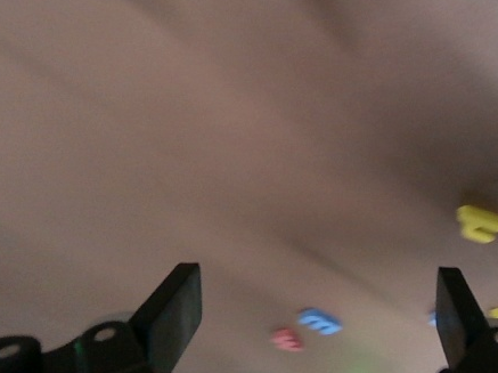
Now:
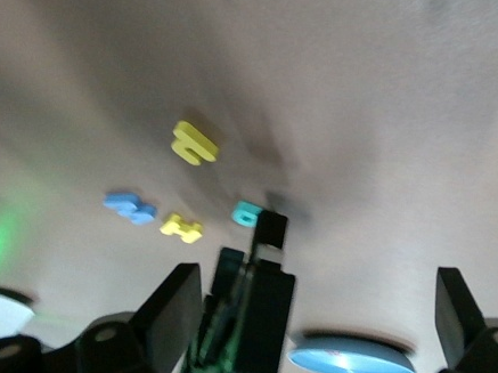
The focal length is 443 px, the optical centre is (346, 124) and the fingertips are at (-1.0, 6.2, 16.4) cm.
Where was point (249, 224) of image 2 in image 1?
out of view
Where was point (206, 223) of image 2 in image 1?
out of view
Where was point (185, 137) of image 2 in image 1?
[470, 219]
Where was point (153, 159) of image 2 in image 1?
[457, 251]
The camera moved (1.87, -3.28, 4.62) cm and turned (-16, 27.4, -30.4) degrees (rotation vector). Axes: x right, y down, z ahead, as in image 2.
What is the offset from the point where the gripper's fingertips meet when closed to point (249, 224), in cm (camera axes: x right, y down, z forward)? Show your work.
In image 1: out of view, so can't triangulate
Depth: about 35.7 cm
Right of the camera = (x - centre x) * depth / focal length = (249 - 346) * 35.7 / 443 = -7.8 cm
Down from the camera = (y - centre y) * depth / focal length = (224 - 124) * 35.7 / 443 = 8.1 cm
From the fingertips = (right, down, depth) - fingertips = (-7.8, 8.1, 35.7) - (-1.0, 6.2, 16.4) = (-6.8, 1.9, 19.3) cm
If I closed now, would that point be between the fingertips? no
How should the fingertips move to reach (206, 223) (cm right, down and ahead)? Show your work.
In image 1: out of view, so can't triangulate
Depth: about 38.7 cm
Right of the camera = (x - centre x) * depth / focal length = (206 - 346) * 38.7 / 443 = -12.2 cm
Down from the camera = (y - centre y) * depth / focal length = (223 - 124) * 38.7 / 443 = 8.6 cm
From the fingertips = (right, down, depth) - fingertips = (-12.2, 8.6, 38.7) - (-1.0, 6.2, 16.4) = (-11.2, 2.4, 22.3) cm
If I closed now, would that point be between the fingertips? no
